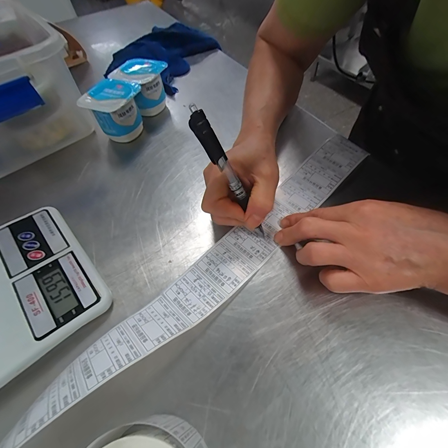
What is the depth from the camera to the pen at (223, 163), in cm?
22.1
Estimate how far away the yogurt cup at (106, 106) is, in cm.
35.6
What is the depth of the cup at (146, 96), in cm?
38.6
